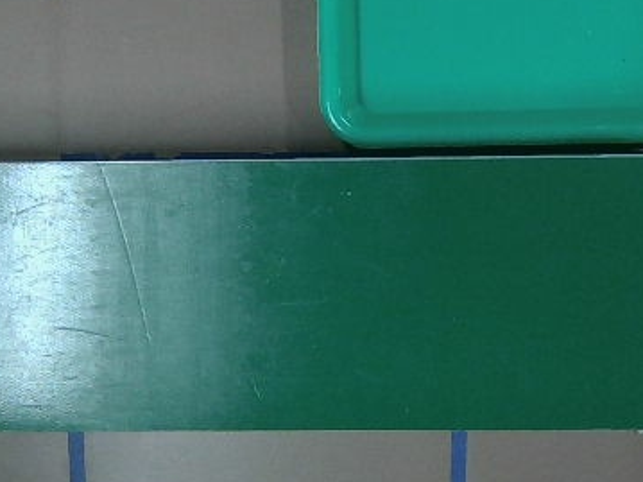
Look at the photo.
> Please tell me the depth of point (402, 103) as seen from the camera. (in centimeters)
About 50.5 centimeters
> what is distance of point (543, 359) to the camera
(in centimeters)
About 45.2 centimeters
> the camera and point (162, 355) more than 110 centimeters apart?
No
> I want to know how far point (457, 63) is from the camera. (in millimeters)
About 500 millimeters
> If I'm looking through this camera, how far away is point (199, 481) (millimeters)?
About 549 millimeters
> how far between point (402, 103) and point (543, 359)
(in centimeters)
About 17.4 centimeters
